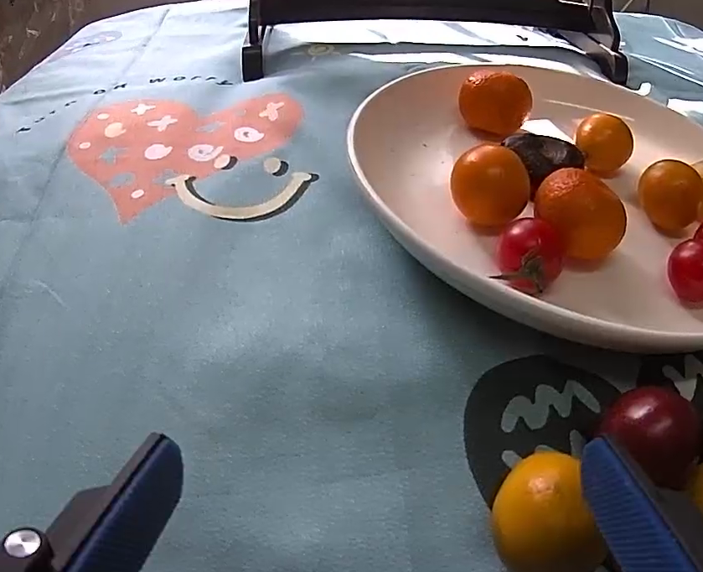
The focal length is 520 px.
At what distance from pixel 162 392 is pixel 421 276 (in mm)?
119

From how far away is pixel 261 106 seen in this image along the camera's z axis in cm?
33.5

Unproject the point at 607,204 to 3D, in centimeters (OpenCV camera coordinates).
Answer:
(11.3, -3.7, 20.6)

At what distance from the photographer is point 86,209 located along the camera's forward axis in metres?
0.250

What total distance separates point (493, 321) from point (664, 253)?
0.110 m

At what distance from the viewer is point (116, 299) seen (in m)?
0.210

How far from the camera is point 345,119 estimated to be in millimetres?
324

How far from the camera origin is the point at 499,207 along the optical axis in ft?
0.737

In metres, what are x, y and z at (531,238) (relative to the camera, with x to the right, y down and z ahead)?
(0.071, -0.019, 0.196)

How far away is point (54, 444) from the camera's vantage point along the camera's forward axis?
16.1cm

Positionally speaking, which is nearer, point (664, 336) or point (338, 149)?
point (664, 336)

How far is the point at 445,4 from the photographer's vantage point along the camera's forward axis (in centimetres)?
43.5

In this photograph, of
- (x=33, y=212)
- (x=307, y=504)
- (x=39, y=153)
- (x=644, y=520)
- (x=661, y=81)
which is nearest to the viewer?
(x=644, y=520)

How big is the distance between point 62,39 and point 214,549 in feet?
3.411

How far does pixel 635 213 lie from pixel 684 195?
0.113 ft

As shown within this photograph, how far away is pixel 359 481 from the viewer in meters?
0.160

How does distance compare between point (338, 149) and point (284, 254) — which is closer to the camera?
point (284, 254)

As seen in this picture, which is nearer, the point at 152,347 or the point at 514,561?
the point at 514,561

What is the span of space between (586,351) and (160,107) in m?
0.311

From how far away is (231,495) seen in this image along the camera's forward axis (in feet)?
0.508

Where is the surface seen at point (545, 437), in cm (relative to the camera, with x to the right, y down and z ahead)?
(6.9, 5.4, 17.0)

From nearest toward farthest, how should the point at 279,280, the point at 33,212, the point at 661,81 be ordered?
1. the point at 279,280
2. the point at 33,212
3. the point at 661,81

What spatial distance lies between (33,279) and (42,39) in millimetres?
903
